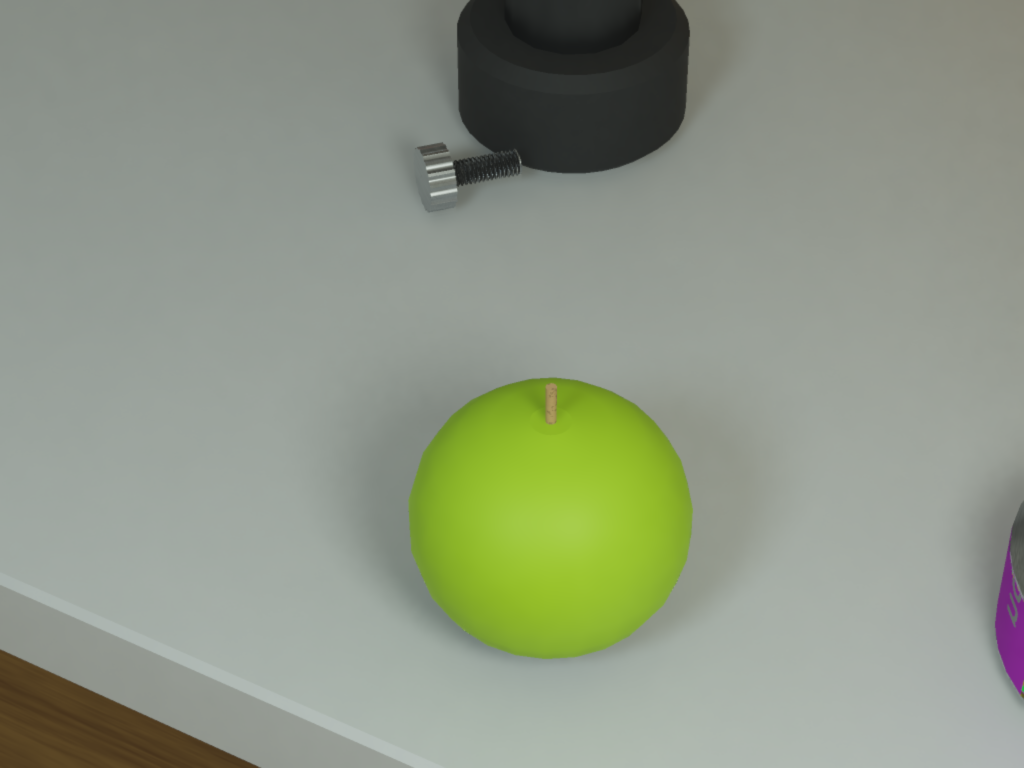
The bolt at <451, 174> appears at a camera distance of 67.5cm.
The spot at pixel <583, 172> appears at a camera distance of 69.9cm.
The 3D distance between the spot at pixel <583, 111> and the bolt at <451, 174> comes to 4.3cm.
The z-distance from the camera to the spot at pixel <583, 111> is 68.1cm.
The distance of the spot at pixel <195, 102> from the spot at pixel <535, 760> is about 27.9cm.
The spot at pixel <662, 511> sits 52.8cm from the camera.
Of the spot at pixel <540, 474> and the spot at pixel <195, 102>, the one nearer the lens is the spot at pixel <540, 474>.
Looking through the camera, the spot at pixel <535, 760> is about 53.4cm away.
